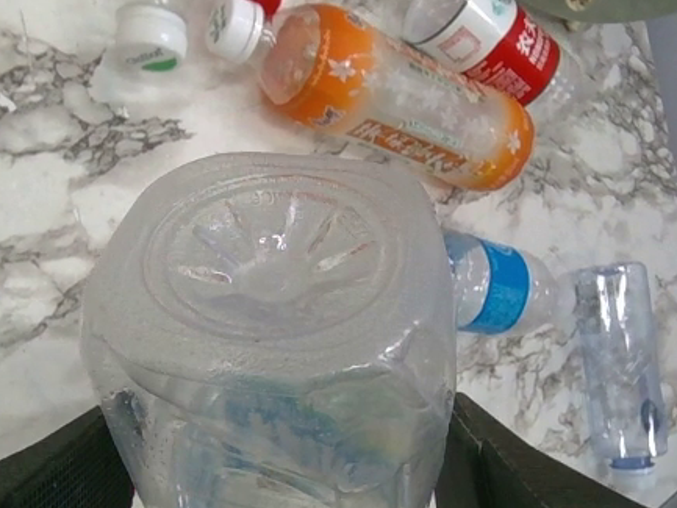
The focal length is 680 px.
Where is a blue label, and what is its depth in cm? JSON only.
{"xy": [512, 280], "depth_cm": 41.2}
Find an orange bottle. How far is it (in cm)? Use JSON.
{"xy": [363, 89], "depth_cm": 35.8}
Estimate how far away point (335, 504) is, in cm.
13.2
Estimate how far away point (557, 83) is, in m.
0.474
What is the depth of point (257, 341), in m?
0.123
